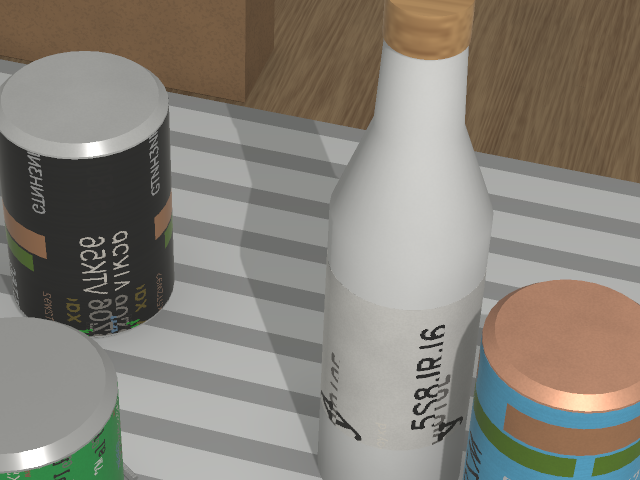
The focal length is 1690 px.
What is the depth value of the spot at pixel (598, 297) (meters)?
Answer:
About 0.609 metres.
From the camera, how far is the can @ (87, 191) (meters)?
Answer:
About 0.698 metres.
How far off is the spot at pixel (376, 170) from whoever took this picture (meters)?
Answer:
About 0.590 metres.
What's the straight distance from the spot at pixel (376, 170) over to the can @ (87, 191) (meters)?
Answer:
About 0.159 metres.
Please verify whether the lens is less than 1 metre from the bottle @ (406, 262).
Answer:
Yes.
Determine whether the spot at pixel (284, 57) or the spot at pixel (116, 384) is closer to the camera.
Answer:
The spot at pixel (116, 384).
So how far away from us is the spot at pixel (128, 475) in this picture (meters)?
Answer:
About 0.695 metres.
